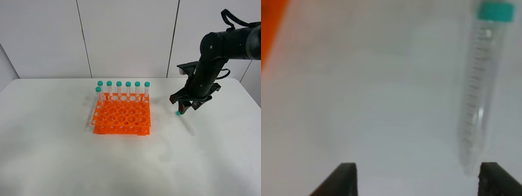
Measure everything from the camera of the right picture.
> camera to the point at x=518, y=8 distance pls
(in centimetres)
20.8 centimetres
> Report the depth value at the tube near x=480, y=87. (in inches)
8.7 inches
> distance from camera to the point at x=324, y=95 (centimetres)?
22.8 centimetres
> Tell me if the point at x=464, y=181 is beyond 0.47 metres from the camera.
No
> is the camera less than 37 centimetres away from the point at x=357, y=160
Yes
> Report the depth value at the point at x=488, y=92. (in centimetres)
22.1 centimetres
